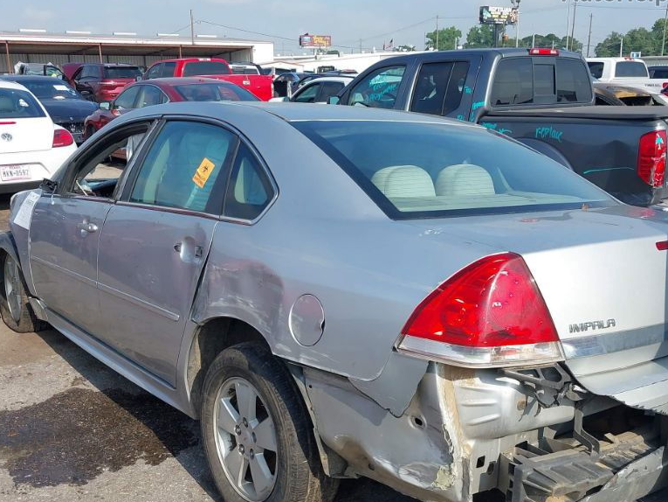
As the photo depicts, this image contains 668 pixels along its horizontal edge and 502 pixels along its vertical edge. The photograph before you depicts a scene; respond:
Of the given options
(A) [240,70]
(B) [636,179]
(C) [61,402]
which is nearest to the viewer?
(C) [61,402]

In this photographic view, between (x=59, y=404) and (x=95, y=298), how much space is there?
2.46ft

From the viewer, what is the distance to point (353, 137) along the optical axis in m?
3.37

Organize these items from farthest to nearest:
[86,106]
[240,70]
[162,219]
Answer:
1. [240,70]
2. [86,106]
3. [162,219]

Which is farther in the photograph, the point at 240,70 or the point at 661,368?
the point at 240,70

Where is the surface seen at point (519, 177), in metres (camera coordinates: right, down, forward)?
(0.85, -0.34, 3.54)

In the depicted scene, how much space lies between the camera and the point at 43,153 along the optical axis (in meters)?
10.1

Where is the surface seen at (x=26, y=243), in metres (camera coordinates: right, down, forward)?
(-1.95, -0.04, 5.03)

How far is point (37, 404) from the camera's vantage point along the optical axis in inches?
176

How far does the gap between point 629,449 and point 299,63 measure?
167 feet

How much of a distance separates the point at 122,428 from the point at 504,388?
247cm

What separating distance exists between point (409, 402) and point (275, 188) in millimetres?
1117

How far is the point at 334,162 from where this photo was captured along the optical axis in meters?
3.08

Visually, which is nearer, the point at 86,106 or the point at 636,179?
the point at 636,179

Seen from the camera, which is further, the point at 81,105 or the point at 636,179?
the point at 81,105

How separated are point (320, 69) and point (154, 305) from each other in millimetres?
41793

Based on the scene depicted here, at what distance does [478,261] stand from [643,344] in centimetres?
71

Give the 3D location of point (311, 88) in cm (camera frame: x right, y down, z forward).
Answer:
(-42, -301, 1461)

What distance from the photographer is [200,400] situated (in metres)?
3.39

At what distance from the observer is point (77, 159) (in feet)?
15.1

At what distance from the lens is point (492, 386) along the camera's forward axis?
2.36 metres

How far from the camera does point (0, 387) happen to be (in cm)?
473

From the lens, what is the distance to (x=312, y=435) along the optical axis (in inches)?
111
